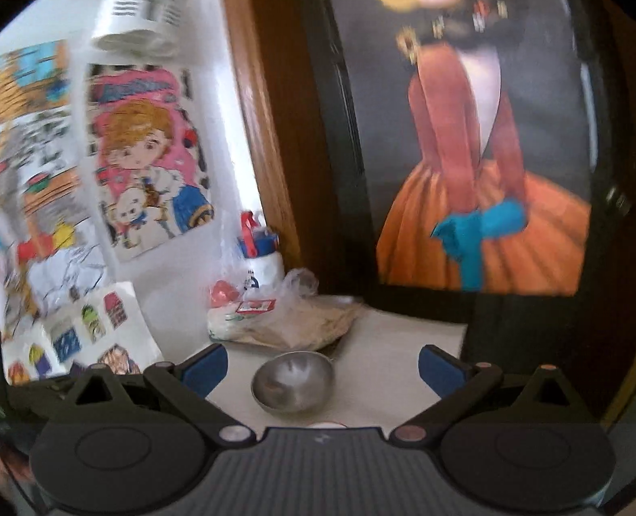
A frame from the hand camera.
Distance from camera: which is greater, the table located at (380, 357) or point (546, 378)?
The table located at (380, 357)
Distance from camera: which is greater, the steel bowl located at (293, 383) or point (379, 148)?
Point (379, 148)
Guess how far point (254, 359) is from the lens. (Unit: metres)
~0.547m
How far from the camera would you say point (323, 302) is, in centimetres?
~59.0cm
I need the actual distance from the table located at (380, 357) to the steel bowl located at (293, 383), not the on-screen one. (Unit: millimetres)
~158mm
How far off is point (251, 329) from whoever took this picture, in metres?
~0.575m
